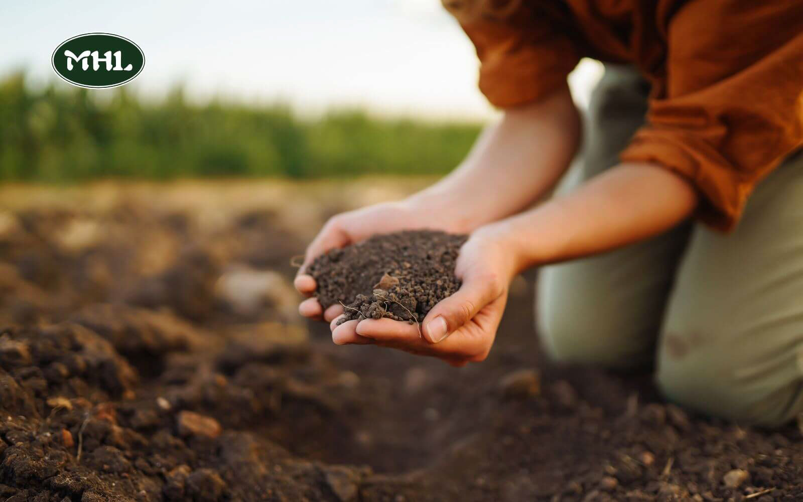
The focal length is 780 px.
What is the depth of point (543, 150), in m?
0.799
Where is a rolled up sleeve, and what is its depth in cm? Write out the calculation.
Position in the image: (522, 54)
Opposite edges: (480, 63), (573, 44)
Apparent size = √((573 − 480)² + (63 − 44)²) = 95 px
True size ≈ 9.5 cm
Distance = focal length × true size ÷ apparent size = 780 × 9.5 ÷ 95 = 78.0 cm
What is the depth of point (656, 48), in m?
0.743
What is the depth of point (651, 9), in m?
0.727
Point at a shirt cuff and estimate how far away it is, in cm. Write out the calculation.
Position in the image: (697, 171)
Opposite edges: (639, 129), (744, 208)
Apparent size = √((744 − 639)² + (208 − 129)²) = 131 px
True size ≈ 11.5 cm
Distance = focal length × true size ÷ apparent size = 780 × 11.5 ÷ 131 = 68.5 cm
